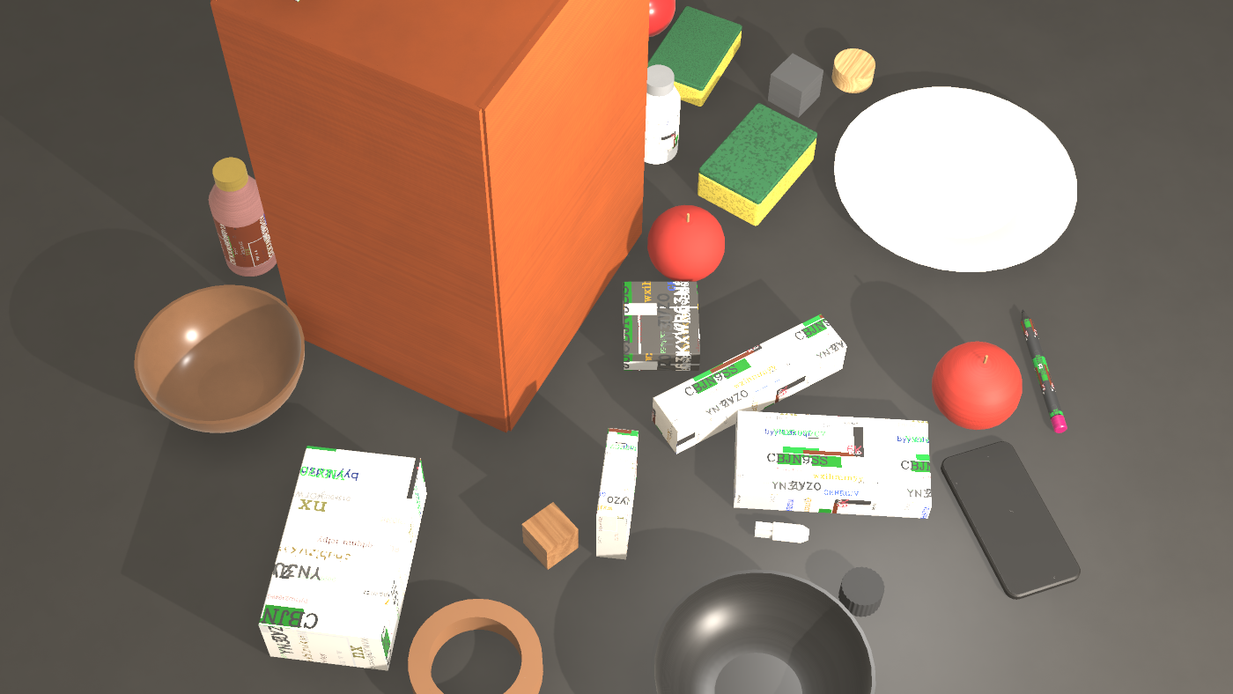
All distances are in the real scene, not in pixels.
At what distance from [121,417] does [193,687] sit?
279 mm

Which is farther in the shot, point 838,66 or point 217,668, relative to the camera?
point 838,66

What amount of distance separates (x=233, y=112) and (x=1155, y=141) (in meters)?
0.948

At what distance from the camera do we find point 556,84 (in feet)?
4.219

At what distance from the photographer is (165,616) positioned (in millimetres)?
1423

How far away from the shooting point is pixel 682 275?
62.64 inches

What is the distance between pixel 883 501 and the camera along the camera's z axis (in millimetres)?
1463

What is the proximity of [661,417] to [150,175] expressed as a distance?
59.1cm

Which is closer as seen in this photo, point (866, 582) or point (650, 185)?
point (866, 582)

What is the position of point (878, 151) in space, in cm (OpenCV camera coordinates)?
(26.5, -19.8, 171.3)

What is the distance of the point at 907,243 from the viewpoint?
5.382 ft

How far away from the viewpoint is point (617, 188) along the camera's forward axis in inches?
60.34

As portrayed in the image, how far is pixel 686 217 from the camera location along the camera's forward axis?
1.585 m

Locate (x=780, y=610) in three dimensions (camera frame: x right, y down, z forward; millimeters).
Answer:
(137, 220, 1410)

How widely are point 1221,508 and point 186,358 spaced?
0.940 meters

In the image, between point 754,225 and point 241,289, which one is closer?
point 241,289

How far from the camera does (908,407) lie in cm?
154.8
